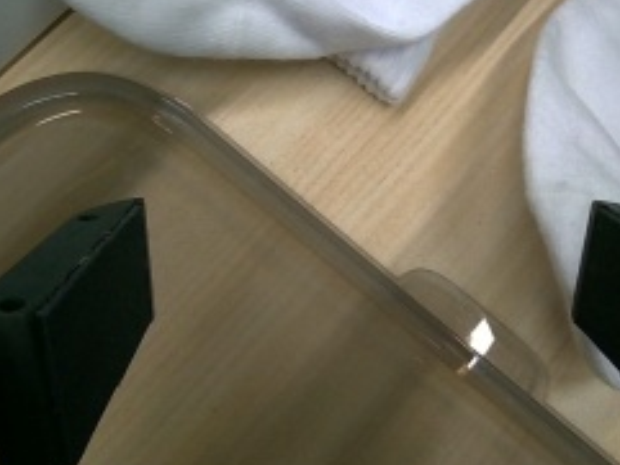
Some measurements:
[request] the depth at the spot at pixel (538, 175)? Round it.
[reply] ~14 centimetres
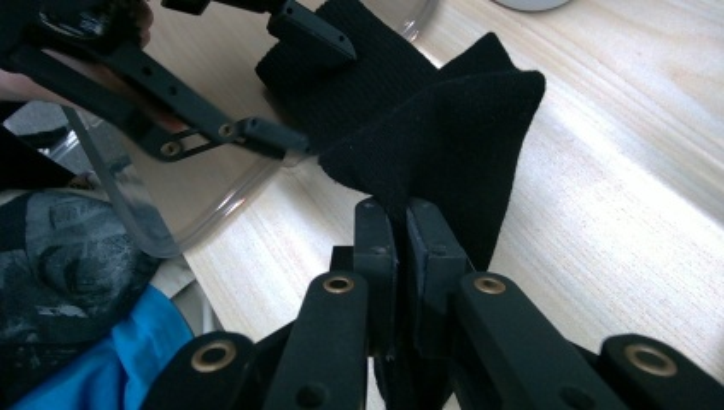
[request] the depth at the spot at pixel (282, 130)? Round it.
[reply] ~16 centimetres
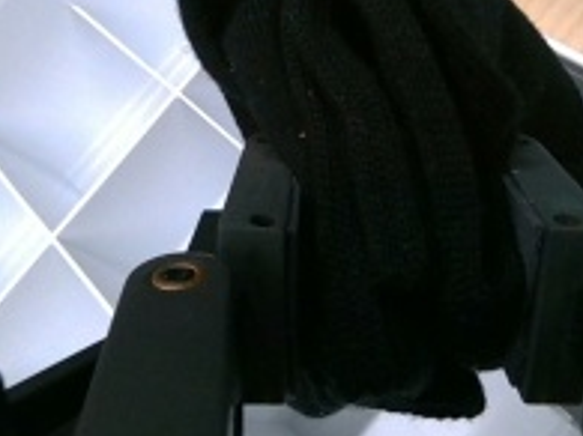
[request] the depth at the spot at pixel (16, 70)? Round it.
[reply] ~25 centimetres
